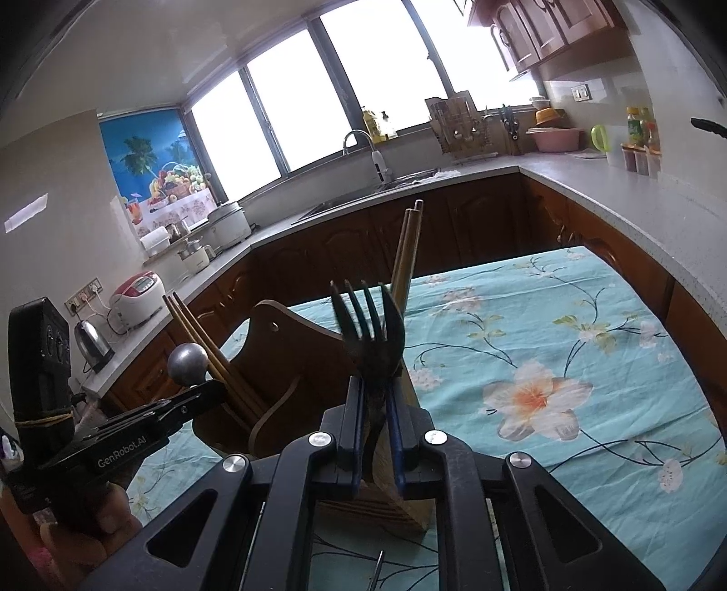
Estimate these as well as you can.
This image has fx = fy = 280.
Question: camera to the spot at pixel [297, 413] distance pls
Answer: About 6.1 inches

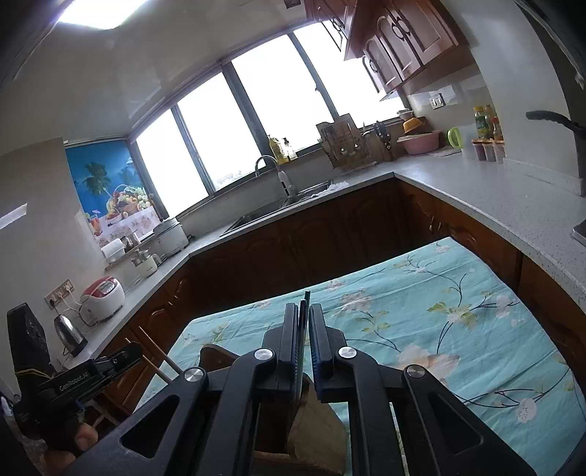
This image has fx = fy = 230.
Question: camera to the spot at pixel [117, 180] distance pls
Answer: About 58.5 inches

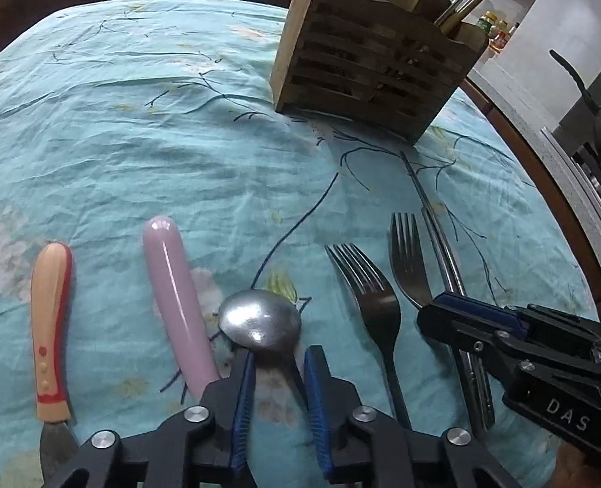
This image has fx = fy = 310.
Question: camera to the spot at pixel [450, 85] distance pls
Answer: About 8.9 inches

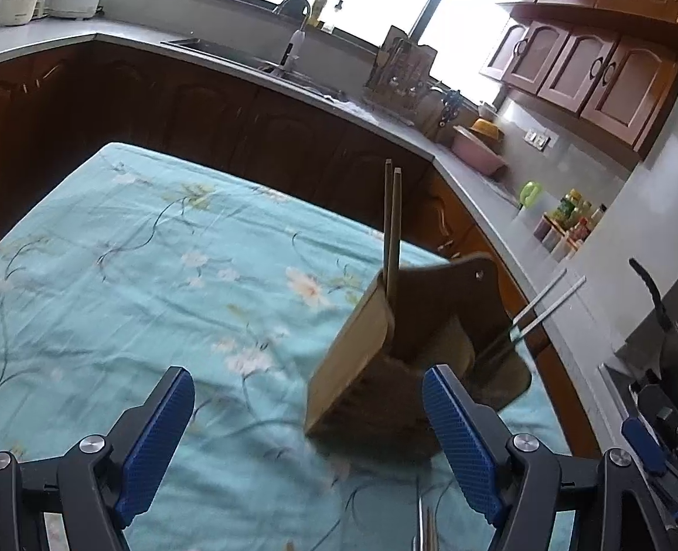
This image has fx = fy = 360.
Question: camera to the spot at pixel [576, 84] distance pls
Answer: About 44.7 inches

